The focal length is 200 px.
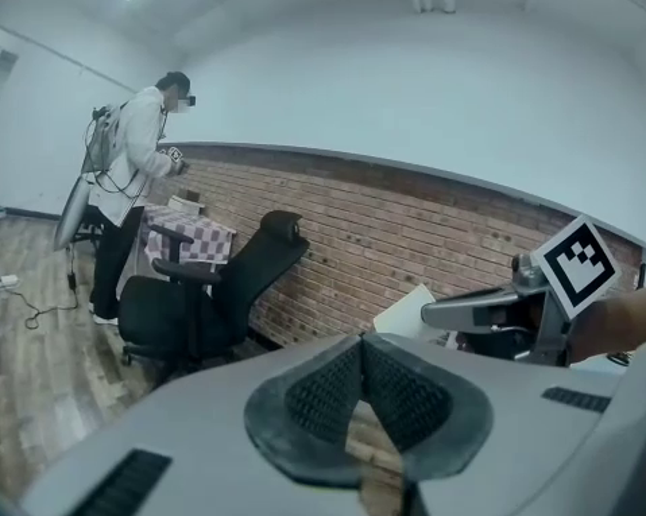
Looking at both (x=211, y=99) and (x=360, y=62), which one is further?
(x=211, y=99)

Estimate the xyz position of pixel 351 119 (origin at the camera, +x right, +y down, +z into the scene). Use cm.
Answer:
(14.3, -81.0, 102.2)

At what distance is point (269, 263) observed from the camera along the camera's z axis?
1051 mm

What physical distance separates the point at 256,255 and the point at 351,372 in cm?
111.7

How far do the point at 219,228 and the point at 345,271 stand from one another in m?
1.012

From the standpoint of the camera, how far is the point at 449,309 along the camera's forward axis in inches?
7.16

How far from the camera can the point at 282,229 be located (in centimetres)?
109.0

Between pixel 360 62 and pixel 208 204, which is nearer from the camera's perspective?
pixel 360 62

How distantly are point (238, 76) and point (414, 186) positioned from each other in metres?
2.011

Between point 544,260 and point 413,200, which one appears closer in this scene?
point 544,260

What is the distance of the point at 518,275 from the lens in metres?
0.155

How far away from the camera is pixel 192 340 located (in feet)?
2.329

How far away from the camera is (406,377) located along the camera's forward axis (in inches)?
2.85

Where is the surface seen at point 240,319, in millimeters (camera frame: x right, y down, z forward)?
(-390, 295, 950)

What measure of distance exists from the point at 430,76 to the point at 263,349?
2112mm

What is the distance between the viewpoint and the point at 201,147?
1913 mm

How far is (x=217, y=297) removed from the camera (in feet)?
3.717

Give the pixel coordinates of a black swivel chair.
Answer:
[215, 288]
